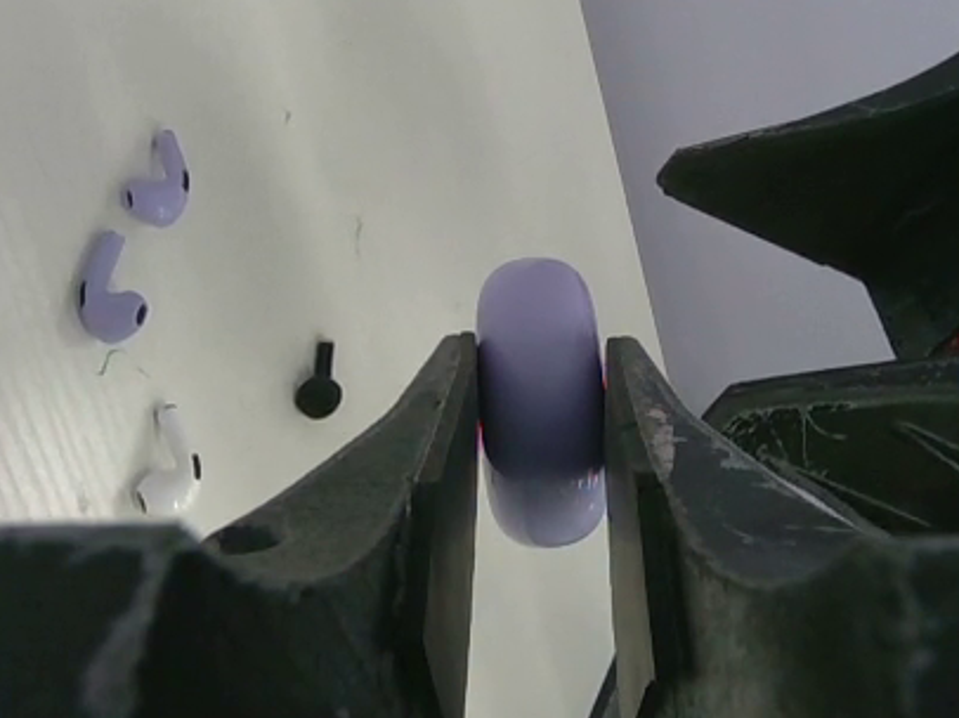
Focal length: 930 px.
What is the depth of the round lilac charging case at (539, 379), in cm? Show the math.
Real size ≈ 4.7 cm
Endpoints: (534, 258), (548, 545)
Size in the image = √((548 − 534)² + (545 − 258)²) = 287 px
Distance from the camera = focal length × real size / size in the image = 930 × 4.7 / 287 = 15.2 cm
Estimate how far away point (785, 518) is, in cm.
7.9
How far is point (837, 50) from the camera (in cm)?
70.5
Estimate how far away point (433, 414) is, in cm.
10.7
